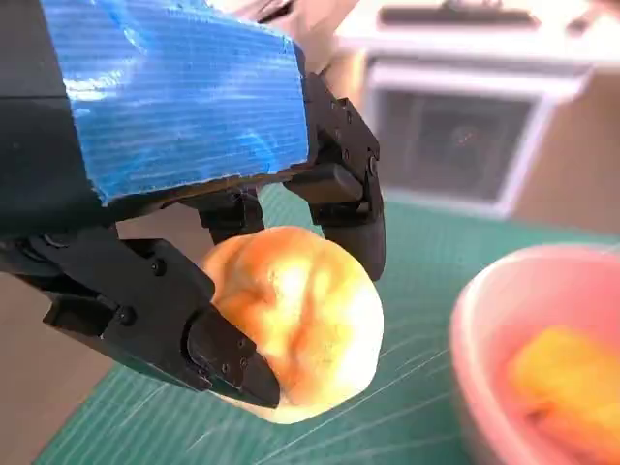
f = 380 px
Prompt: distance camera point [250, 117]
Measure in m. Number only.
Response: 0.074

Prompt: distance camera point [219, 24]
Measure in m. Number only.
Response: 0.067

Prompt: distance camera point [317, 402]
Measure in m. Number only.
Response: 0.115

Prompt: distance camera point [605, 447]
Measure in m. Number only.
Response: 0.195

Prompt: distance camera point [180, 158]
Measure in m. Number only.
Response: 0.064

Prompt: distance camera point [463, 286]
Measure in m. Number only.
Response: 0.364

